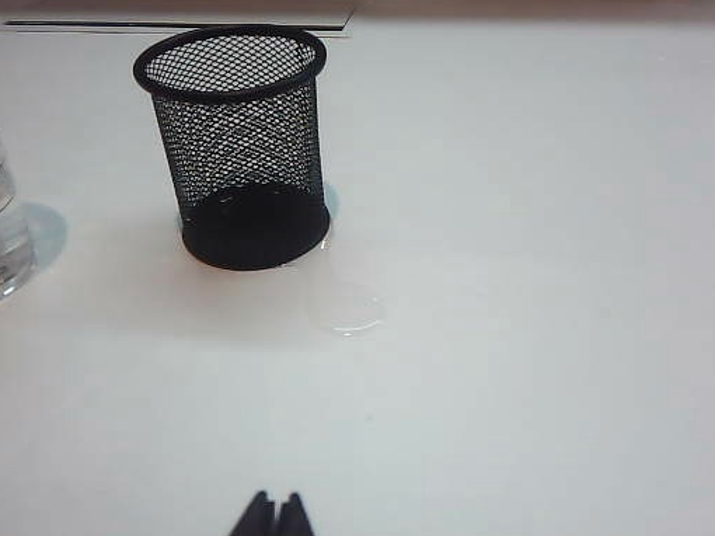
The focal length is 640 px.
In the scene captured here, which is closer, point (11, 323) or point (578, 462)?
point (578, 462)

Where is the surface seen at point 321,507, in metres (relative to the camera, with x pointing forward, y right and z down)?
(0.226, -0.013, 0.085)

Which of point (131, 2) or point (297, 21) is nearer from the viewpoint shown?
point (297, 21)

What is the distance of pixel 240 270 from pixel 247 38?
0.402ft

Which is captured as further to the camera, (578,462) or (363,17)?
(363,17)

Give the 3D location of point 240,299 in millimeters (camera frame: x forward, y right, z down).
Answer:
(315, -58, 16)

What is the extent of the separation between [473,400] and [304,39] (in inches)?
7.63

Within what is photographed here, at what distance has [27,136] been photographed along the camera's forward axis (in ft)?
1.528

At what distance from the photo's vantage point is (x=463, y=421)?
0.254 metres

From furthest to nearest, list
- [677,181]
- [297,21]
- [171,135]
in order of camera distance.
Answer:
[297,21] → [677,181] → [171,135]

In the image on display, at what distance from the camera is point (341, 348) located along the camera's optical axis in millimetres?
287

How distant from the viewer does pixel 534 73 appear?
1.727 feet

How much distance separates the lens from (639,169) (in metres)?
0.402

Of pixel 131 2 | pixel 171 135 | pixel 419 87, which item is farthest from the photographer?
pixel 131 2

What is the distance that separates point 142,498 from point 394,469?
9.3cm

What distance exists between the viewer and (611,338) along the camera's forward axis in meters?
0.288

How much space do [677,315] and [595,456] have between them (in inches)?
3.79

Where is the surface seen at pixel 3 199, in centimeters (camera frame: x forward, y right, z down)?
(30.3, -17.0, -3.3)

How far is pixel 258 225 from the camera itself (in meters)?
0.322

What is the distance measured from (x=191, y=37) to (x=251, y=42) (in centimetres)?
3.1

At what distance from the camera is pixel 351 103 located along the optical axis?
1.620 ft

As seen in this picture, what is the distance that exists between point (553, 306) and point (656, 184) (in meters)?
0.137

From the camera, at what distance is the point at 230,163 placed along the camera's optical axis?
0.975ft
